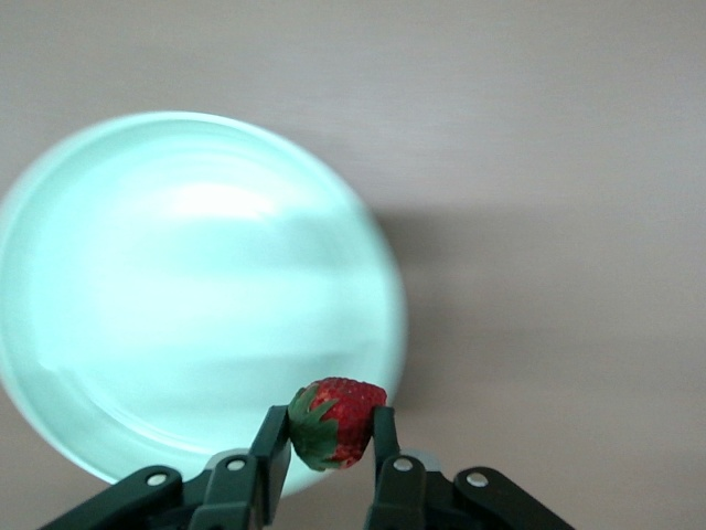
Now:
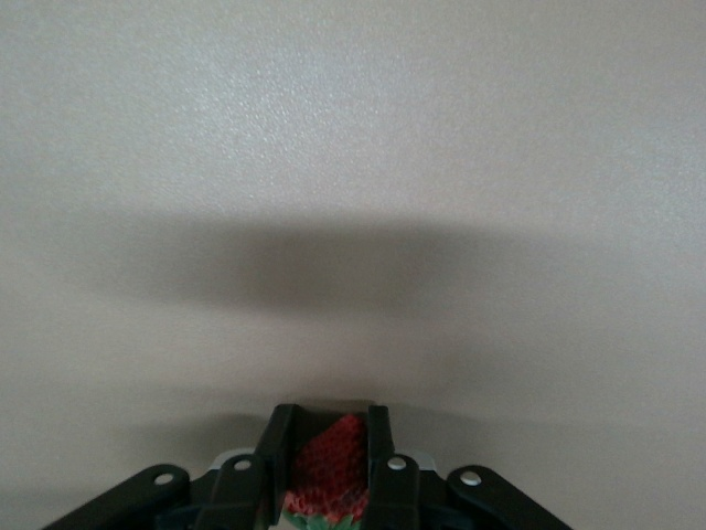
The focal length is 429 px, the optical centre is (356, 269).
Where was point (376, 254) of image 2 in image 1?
out of view
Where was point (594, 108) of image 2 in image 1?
out of view
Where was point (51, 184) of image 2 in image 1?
[637, 320]
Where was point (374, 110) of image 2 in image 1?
out of view
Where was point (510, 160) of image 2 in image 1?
out of view
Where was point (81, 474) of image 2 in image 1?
[649, 485]
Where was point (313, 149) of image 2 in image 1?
out of view
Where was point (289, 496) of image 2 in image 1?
moved
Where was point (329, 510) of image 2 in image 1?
moved
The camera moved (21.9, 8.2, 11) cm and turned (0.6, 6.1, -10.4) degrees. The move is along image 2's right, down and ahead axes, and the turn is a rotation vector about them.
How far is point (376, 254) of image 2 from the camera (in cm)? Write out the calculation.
Same point in image 1: out of view, so can't triangulate
Estimated depth ≈ 14.7 cm
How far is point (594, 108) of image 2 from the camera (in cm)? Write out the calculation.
Same point in image 1: out of view, so can't triangulate
Estimated depth ≈ 14.3 cm
